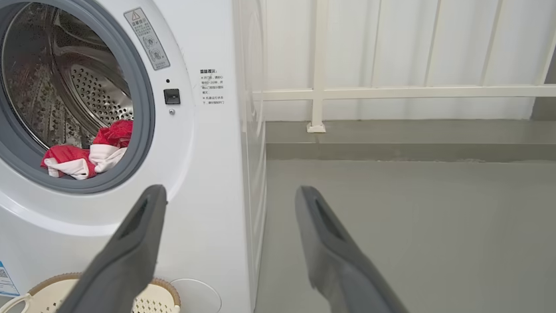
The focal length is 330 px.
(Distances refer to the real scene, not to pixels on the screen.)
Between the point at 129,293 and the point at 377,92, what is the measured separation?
1.41 m

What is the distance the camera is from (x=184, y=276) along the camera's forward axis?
0.57 m

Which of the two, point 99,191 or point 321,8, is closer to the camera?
point 99,191

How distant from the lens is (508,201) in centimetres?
108.4

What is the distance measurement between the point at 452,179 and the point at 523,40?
62.7 cm

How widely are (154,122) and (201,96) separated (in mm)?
98

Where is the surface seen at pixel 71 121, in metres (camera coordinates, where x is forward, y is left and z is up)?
(0.815, 0.566, 0.098)

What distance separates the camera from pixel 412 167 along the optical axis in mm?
1287

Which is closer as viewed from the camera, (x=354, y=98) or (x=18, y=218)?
(x=18, y=218)

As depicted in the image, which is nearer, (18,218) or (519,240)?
(18,218)

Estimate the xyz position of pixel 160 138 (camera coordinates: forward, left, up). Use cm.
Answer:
(47.9, 18.1, 2.9)

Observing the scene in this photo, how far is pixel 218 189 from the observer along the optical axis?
1.609 feet

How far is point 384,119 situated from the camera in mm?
1564

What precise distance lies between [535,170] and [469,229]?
0.51 metres

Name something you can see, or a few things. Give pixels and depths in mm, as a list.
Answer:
- white railing (323, 16): 1271 mm

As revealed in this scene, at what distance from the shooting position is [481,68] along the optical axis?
137.6cm

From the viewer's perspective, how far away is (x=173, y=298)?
1.727 ft

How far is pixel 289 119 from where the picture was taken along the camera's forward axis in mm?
1525
